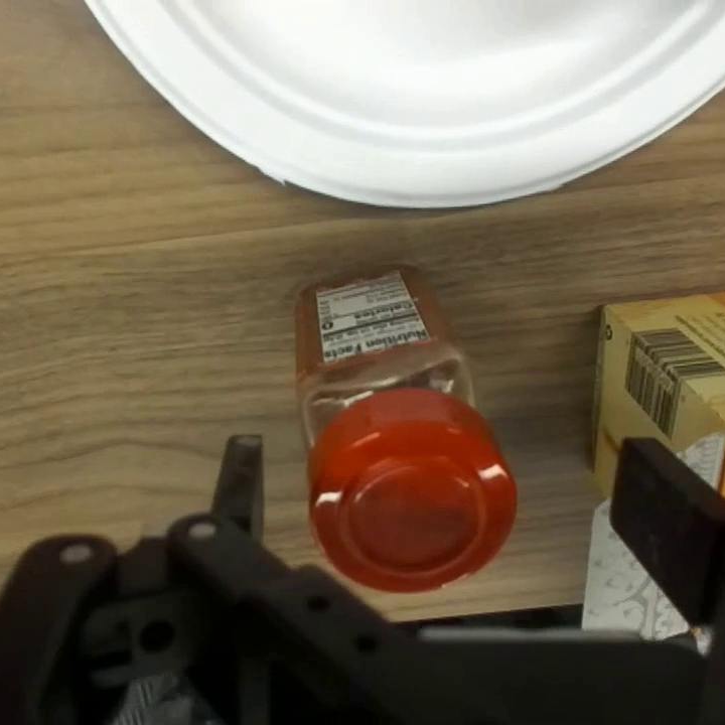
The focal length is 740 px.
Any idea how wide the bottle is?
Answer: Approximately 36 millimeters.
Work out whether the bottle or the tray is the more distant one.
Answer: The tray.
